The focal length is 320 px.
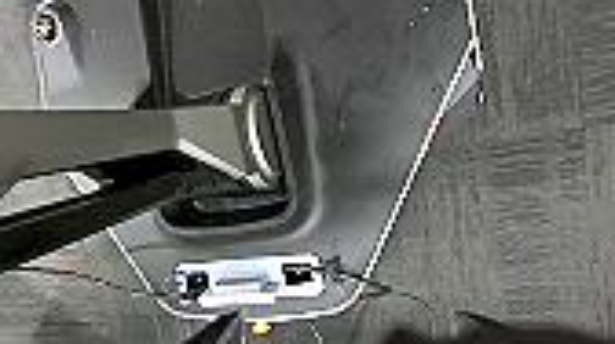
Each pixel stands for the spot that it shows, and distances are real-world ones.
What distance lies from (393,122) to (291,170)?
13.4 cm

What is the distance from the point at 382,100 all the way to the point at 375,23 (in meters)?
0.088

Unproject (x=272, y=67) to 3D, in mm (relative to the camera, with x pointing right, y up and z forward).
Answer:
(-33, 137, 409)

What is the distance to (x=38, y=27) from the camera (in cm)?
50.9

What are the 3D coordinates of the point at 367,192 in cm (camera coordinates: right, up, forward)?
(8.4, -2.1, 38.9)

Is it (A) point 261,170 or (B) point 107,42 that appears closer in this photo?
(A) point 261,170

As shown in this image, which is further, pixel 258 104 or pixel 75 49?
pixel 75 49

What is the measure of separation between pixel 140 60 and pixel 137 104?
0.072 m

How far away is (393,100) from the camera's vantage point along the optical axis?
1.208 ft

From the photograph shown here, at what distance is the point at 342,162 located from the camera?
0.395 m

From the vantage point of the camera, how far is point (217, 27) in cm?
46.5

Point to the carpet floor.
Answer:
[539, 203]

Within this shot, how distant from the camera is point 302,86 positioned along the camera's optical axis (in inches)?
15.77

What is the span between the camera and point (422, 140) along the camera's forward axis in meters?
0.363

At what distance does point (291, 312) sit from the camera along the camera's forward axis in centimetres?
43.3

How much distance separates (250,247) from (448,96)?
0.312m

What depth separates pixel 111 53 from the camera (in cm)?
49.1
